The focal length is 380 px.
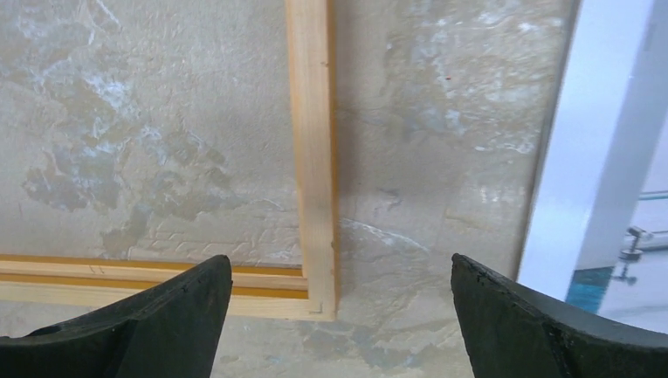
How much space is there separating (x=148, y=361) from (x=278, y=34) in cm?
14.2

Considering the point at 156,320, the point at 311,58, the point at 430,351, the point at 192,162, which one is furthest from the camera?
the point at 430,351

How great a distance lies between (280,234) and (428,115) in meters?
0.100

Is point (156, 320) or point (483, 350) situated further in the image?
point (483, 350)

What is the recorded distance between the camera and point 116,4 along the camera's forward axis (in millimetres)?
180

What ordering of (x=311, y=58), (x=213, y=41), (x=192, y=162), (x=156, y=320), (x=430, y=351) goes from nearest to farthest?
(x=156, y=320), (x=311, y=58), (x=213, y=41), (x=192, y=162), (x=430, y=351)

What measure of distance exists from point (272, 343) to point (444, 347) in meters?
0.107

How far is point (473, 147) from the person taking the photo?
0.583ft

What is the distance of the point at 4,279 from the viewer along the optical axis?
24.3cm

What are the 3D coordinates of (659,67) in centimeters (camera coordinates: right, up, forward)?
(13.5, 5.0, 15.3)

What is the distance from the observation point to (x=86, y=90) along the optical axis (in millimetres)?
198

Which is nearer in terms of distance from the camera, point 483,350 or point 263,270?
point 483,350

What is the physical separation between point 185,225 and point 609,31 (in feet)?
0.737

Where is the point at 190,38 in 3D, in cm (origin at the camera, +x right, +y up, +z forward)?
(-6.7, 7.0, 18.1)

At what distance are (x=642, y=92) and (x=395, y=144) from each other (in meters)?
0.107

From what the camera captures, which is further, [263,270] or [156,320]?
[263,270]

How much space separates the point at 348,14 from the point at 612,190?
0.146 meters

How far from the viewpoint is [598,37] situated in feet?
0.500

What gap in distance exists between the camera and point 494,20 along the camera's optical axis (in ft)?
0.518

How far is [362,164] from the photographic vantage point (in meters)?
0.189

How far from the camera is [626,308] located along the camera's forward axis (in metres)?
0.192

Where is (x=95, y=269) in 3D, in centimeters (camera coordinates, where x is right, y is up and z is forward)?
(-14.7, -4.9, 23.4)

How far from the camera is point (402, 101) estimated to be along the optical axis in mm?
176
